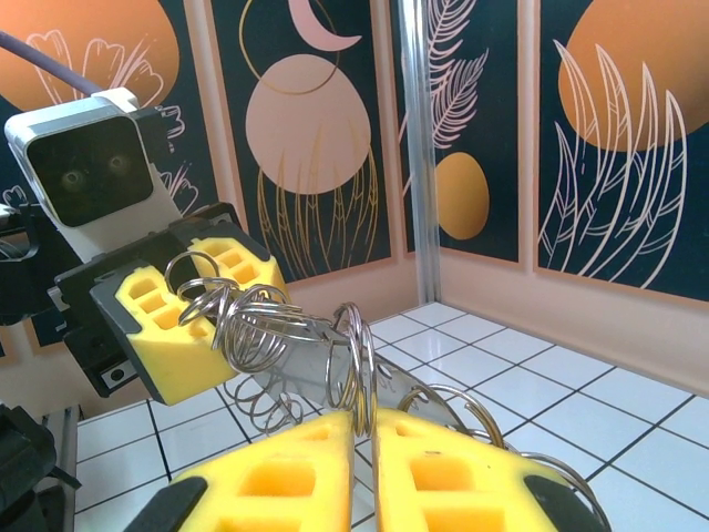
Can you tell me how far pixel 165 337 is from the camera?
15.6 cm

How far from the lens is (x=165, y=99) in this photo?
68.7 centimetres

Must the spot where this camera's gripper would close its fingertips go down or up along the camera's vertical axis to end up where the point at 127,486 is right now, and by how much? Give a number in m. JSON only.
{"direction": "down", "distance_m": 0.218}

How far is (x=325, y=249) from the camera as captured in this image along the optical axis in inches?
34.71

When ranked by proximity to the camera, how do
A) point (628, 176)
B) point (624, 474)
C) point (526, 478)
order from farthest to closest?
point (628, 176) → point (624, 474) → point (526, 478)

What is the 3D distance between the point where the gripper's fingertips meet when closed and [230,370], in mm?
83

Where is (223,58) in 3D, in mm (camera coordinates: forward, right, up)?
(720, -217, 352)

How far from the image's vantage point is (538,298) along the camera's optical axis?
78.9 cm

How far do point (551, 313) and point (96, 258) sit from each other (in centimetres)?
74.4

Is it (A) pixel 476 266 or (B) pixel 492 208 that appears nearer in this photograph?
(B) pixel 492 208

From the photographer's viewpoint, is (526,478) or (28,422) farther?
(28,422)

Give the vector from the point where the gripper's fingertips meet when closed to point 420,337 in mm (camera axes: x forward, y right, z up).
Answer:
(714, 120, -89)

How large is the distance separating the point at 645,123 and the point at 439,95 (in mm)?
406

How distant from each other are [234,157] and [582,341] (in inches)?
26.43

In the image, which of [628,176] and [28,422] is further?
[628,176]

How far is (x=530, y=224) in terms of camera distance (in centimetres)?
77.1

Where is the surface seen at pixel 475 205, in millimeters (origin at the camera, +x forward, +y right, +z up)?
(869, 242, 129)

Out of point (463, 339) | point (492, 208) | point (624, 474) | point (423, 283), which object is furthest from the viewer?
point (423, 283)

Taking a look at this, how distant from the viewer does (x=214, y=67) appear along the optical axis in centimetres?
71.5

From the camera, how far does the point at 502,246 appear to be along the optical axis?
834mm

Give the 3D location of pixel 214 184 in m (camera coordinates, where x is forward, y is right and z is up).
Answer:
(0.750, -0.240, 0.148)

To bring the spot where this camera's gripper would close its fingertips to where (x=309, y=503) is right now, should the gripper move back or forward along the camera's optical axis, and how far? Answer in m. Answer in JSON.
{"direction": "back", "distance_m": 0.035}

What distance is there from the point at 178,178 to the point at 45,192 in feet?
1.933

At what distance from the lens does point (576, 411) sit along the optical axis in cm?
55.0

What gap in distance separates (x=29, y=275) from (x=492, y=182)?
73.9cm

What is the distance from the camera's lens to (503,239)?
830mm

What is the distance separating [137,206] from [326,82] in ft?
2.302
